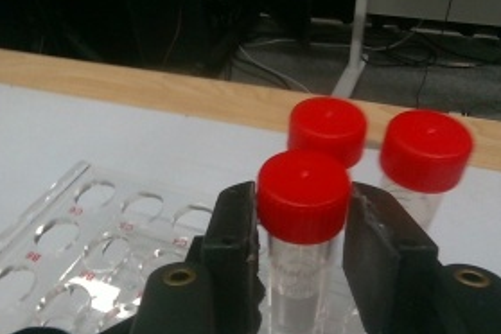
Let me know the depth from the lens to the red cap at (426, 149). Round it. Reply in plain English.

4 inches.

